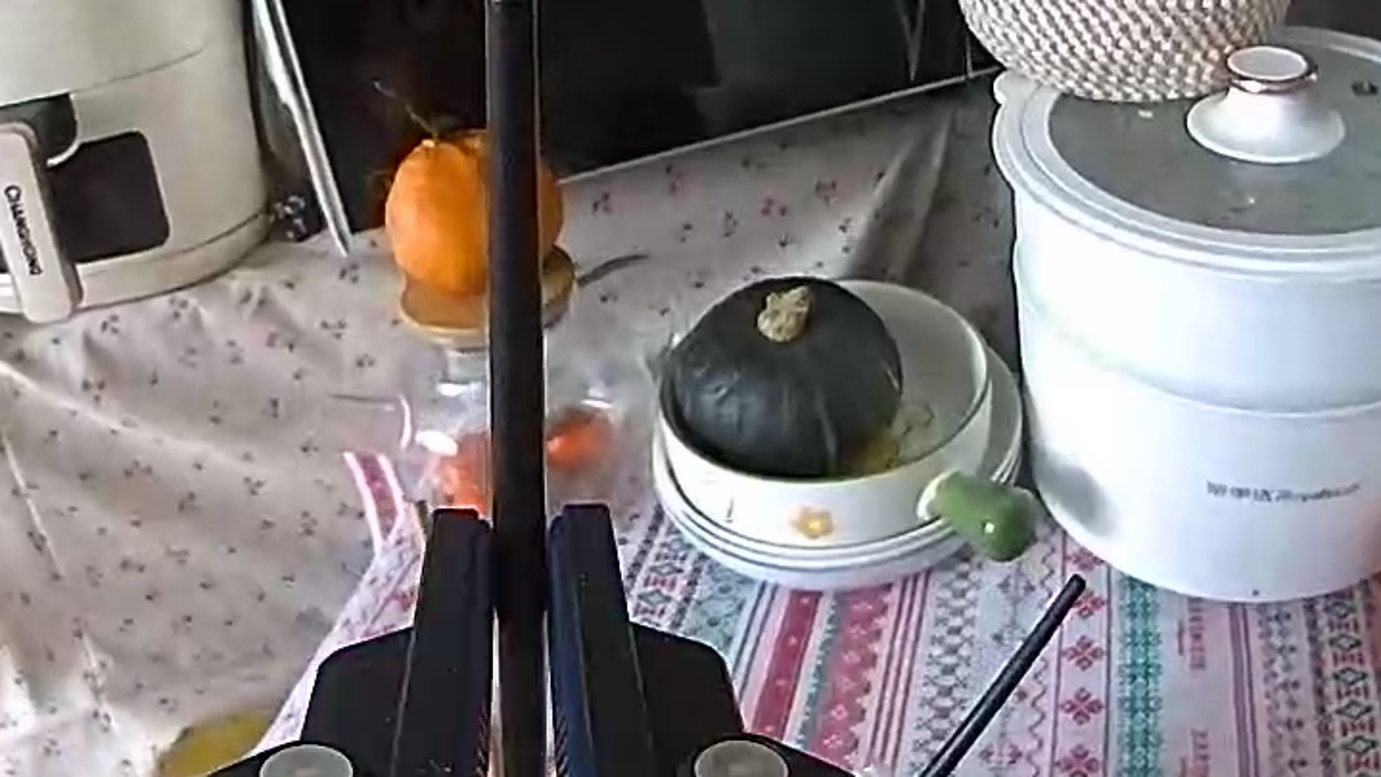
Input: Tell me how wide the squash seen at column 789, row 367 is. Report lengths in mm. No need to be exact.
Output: 104 mm
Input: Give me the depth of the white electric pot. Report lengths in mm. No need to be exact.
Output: 339 mm
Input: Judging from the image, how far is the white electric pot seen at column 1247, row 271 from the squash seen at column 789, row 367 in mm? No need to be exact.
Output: 198 mm
